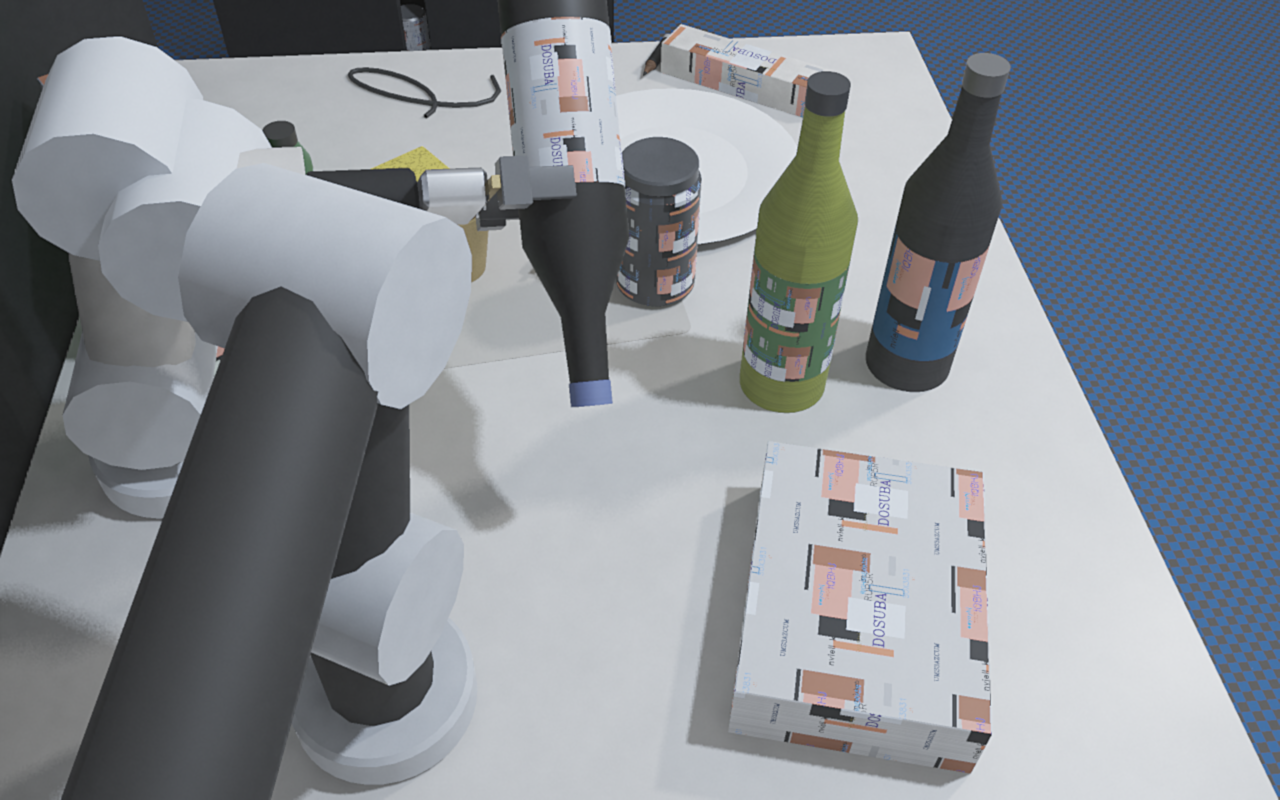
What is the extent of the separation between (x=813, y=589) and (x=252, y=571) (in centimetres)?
44.2

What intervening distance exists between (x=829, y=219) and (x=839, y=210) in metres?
0.01

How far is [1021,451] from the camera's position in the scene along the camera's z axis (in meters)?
0.96

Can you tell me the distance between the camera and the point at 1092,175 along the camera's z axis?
2437mm

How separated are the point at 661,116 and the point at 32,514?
2.422 ft

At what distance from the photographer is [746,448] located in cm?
95.6

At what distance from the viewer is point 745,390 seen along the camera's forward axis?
0.99 metres

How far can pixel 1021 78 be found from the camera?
268.5cm

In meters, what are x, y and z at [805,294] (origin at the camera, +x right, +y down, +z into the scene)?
(0.127, -0.081, 0.879)

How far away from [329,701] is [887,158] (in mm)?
814

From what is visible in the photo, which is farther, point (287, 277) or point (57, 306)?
point (57, 306)

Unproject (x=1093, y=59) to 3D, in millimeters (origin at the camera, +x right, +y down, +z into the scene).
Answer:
(1090, -819, 2744)

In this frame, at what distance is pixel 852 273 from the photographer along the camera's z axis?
1.10m

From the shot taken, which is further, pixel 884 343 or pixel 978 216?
pixel 884 343

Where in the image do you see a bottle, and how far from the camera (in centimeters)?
(940, 241), 87.6 centimeters

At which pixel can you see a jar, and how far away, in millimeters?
(660,221), 985 millimeters

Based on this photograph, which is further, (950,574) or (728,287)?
(728,287)

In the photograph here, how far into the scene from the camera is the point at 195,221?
0.54 meters

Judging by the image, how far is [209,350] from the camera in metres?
0.88
